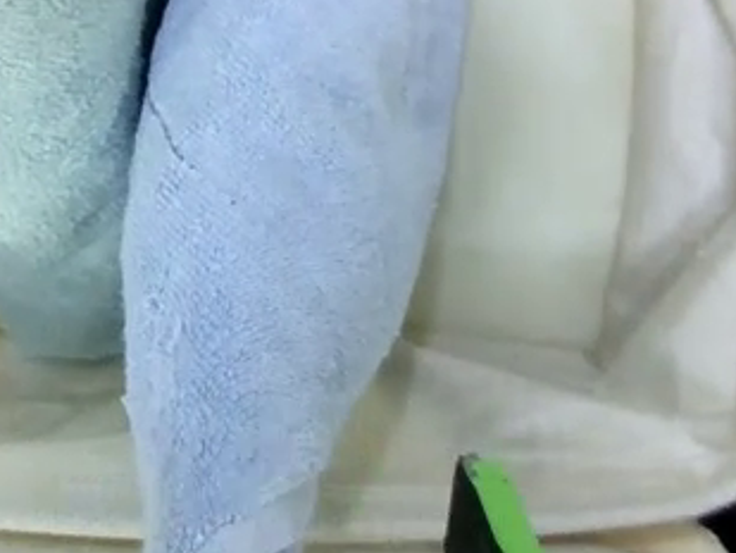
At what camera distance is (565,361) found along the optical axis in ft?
1.009

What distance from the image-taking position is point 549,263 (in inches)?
12.43

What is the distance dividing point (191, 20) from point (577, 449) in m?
0.155

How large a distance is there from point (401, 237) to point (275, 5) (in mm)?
54

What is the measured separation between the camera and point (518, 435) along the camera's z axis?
24.3 centimetres

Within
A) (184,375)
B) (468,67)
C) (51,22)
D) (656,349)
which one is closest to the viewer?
(184,375)

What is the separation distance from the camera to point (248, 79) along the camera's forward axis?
162mm

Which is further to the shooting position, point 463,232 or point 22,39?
point 463,232

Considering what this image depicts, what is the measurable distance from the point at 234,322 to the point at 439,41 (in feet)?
0.283

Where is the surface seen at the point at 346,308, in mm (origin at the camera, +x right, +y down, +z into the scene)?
(-4, 6, 164)

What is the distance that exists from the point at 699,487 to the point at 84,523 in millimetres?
165

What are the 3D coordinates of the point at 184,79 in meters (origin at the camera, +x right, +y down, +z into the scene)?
(-0.036, -0.039, 0.165)

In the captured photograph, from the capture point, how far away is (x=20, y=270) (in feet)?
0.810

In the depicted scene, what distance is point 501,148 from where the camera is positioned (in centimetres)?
30.5

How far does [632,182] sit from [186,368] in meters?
0.212

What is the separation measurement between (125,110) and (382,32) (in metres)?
0.070

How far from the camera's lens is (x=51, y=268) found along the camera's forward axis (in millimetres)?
244

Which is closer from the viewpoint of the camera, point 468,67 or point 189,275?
point 189,275

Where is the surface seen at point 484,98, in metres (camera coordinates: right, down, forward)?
(0.042, -0.062, 0.300)

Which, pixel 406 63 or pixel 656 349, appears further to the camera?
pixel 656 349

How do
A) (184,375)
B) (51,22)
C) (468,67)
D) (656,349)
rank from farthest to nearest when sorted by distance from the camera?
(468,67) → (656,349) → (51,22) → (184,375)

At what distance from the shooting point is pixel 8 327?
29.0cm

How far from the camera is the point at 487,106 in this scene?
0.301m
